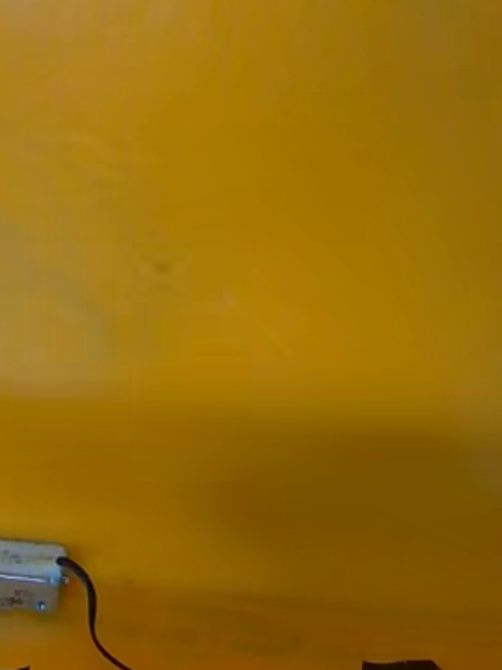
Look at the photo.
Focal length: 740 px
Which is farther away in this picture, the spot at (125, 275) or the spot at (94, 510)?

the spot at (94, 510)

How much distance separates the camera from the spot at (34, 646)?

0.156 m

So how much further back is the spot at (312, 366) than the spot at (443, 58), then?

0.026 m

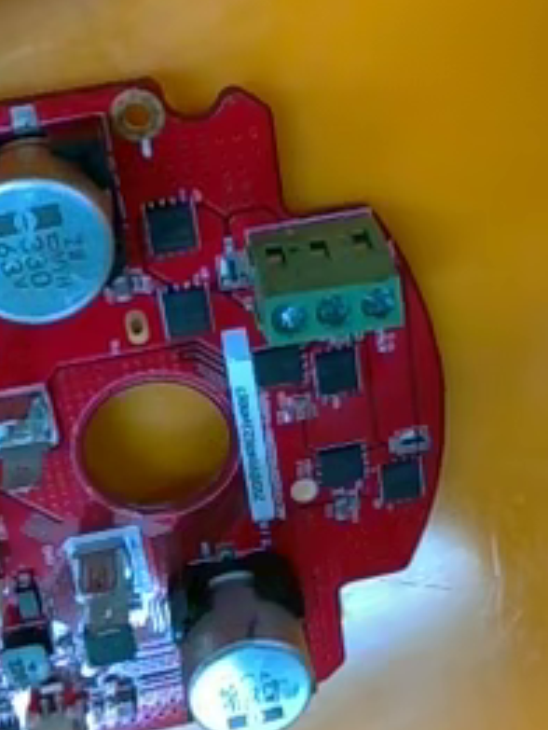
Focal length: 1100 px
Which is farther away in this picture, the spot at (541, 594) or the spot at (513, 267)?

the spot at (541, 594)

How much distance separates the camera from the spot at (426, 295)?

0.138 m

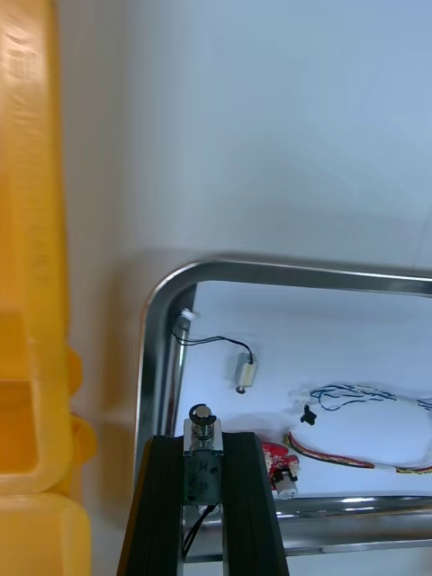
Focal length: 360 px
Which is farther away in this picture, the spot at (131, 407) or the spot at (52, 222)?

the spot at (131, 407)

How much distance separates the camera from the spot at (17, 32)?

0.107 m

